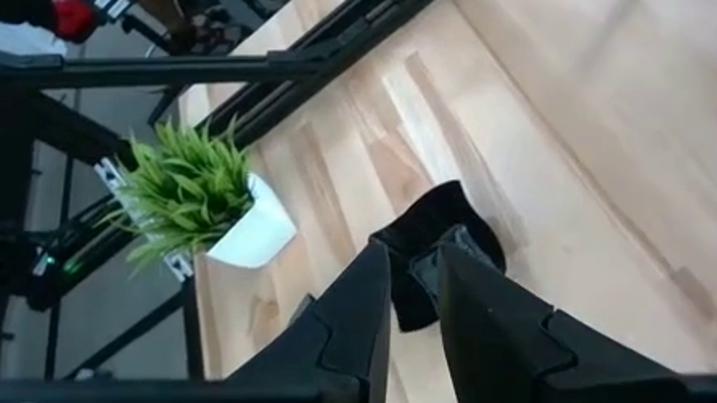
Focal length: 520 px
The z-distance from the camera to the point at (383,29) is 20.9 inches.
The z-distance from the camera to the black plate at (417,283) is 14.8 inches.
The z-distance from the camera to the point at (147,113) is 99.3 inches.
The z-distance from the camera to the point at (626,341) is 11.9 inches.
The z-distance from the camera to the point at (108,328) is 82.7 inches.
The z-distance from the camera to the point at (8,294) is 26.4 inches.
